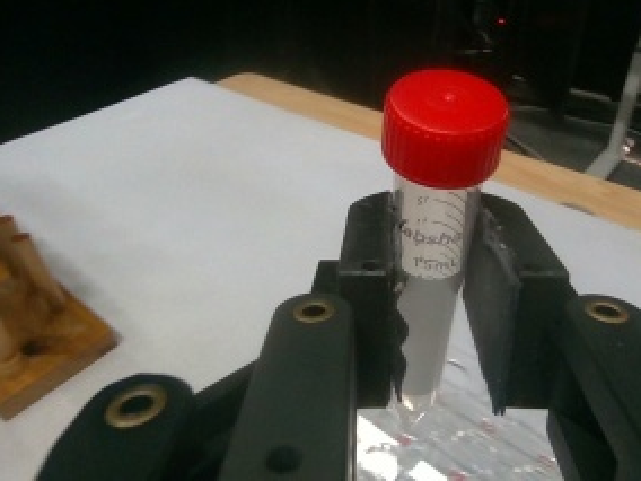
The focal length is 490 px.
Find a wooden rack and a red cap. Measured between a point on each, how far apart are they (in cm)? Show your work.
Wooden rack: at (23, 335), depth ≈ 30.0 cm
Red cap: at (445, 107), depth ≈ 7.1 cm
Offset in the image plane ≈ 24.8 cm
Depth offset = 30.0 - 7.1 = 22.9 cm
Distance = √(offset in the image plane² + depth offset²) = √(24.8² + 22.9²) = 33.8 cm
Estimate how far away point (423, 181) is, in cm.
7.3
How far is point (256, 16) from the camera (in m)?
1.53
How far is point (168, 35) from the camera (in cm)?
125.8
